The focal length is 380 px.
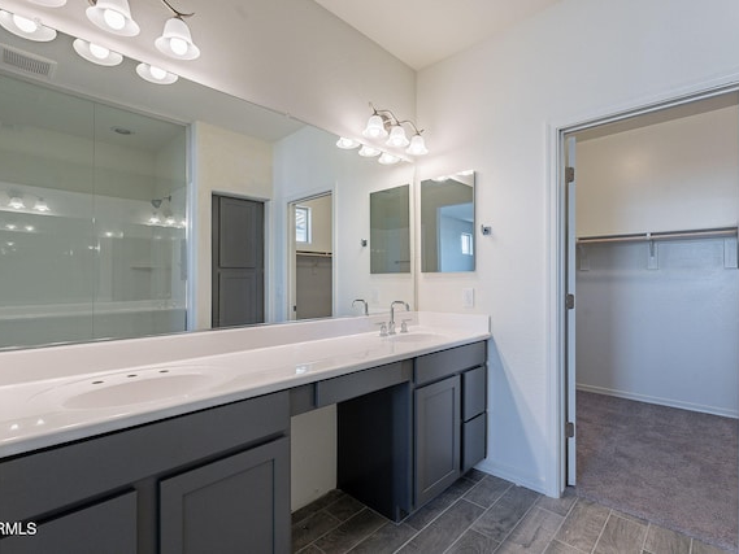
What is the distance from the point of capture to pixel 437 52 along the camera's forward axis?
242cm

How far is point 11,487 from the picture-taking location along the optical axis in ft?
2.44

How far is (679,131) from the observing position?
10.6 feet

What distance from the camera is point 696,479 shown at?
2174 millimetres

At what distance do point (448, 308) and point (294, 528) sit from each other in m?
1.48

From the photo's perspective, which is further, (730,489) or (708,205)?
(708,205)

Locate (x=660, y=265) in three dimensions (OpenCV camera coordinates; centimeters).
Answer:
(249, -10, 333)

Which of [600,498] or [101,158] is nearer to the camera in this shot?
[101,158]

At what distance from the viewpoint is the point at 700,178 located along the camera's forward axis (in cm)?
312

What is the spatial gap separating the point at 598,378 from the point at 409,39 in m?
3.39

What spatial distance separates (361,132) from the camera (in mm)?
2254

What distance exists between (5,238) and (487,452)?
2424mm

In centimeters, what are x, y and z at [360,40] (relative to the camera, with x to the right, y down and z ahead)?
(-6, -138, 222)

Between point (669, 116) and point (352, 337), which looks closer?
point (352, 337)

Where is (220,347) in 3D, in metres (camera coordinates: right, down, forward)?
(-0.63, 0.29, 1.57)

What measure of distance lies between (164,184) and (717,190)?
3.87 metres

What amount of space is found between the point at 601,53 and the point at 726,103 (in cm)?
88

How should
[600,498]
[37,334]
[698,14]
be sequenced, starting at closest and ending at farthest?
[37,334] → [698,14] → [600,498]

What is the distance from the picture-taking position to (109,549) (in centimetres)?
86

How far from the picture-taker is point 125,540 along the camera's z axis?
881mm

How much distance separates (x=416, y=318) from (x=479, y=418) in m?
0.73

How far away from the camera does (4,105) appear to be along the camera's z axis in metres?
1.13

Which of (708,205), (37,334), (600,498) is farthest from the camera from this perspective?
(708,205)
